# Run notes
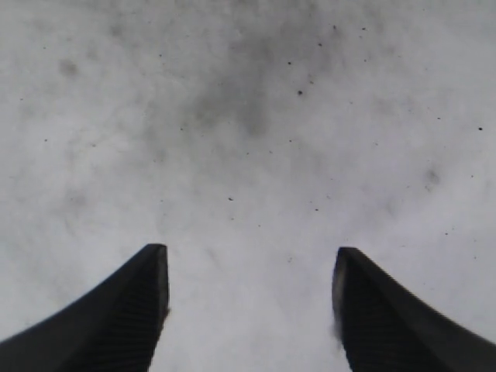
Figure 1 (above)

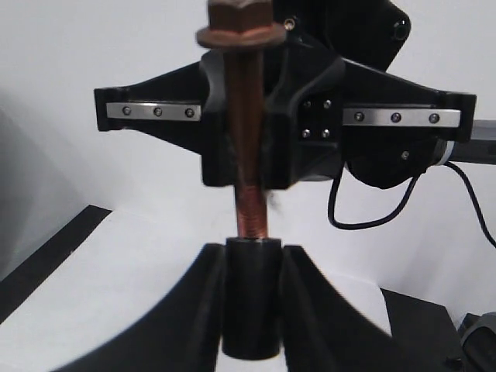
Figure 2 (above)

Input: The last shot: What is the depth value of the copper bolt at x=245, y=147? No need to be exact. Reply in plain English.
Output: The depth is 9 cm.
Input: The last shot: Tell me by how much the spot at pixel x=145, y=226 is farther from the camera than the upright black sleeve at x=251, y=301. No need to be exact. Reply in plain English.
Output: The spot at pixel x=145, y=226 sits 67 cm further back.
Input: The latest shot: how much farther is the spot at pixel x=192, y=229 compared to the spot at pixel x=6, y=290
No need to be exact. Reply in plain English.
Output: About 23 cm.
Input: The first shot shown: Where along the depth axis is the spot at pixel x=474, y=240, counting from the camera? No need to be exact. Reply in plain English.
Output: I'd estimate 20 cm.
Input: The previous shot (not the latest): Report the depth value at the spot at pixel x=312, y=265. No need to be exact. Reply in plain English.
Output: 20 cm or so.
